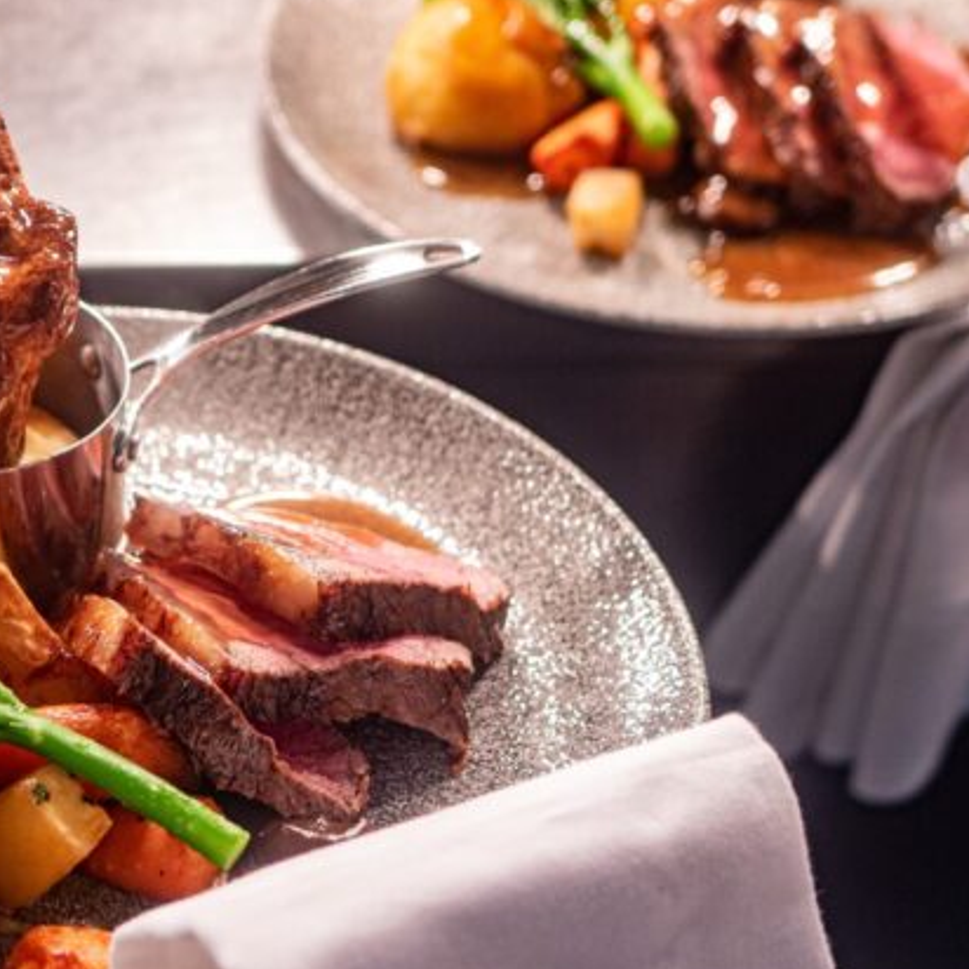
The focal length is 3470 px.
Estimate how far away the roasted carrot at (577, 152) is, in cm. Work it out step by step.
Edges: (528, 181), (625, 121)
Real size ≈ 3.2 cm
Size in the image = √((625 − 528)² + (181 − 121)²) = 114 px
Distance = focal length × real size / size in the image = 3470 × 3.2 / 114 = 97.4 cm
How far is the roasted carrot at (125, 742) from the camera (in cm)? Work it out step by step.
Edges: (38, 707), (190, 787)
Real size ≈ 3.7 cm
Size in the image = √((190 − 38)² + (787 − 707)²) = 172 px
Distance = focal length × real size / size in the image = 3470 × 3.7 / 172 = 74.6 cm
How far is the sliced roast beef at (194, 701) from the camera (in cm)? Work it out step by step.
Edges: (60, 633), (364, 811)
Real size ≈ 7.7 cm
Size in the image = √((364 − 60)² + (811 − 633)²) = 352 px
Distance = focal length × real size / size in the image = 3470 × 7.7 / 352 = 75.9 cm
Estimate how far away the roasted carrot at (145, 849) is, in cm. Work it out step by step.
Edges: (108, 828), (219, 882)
Real size ≈ 2.6 cm
Size in the image = √((219 − 108)² + (882 − 828)²) = 123 px
Distance = focal length × real size / size in the image = 3470 × 2.6 / 123 = 73.3 cm
